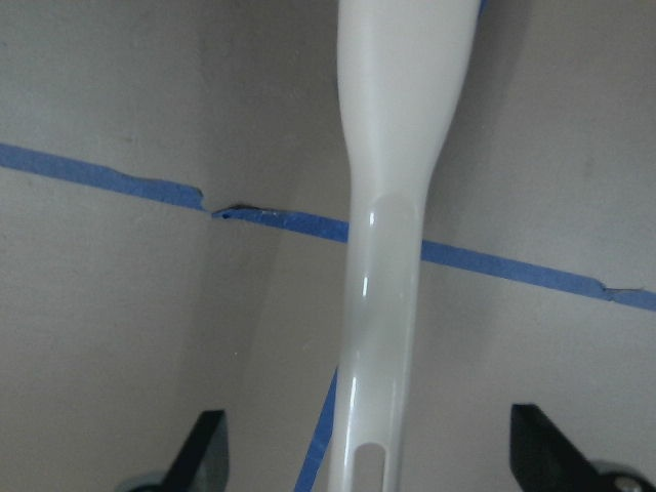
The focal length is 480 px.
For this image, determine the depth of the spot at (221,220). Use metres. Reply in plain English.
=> From where the picture was taken, the spot at (221,220) is about 0.206 m away.
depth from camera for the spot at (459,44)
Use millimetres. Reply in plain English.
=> Along the camera's viewing axis, the spot at (459,44) is 131 mm out.
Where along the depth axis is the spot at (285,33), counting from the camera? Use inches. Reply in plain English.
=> Relative to the camera, the spot at (285,33) sits at a depth of 6.9 in.
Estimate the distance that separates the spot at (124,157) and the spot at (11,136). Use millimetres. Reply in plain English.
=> Going straight from the spot at (124,157) to the spot at (11,136) covers 44 mm.
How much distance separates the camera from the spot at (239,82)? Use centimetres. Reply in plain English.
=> Measured from the camera, the spot at (239,82) is 18.2 cm away.
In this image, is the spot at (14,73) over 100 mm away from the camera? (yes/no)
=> yes
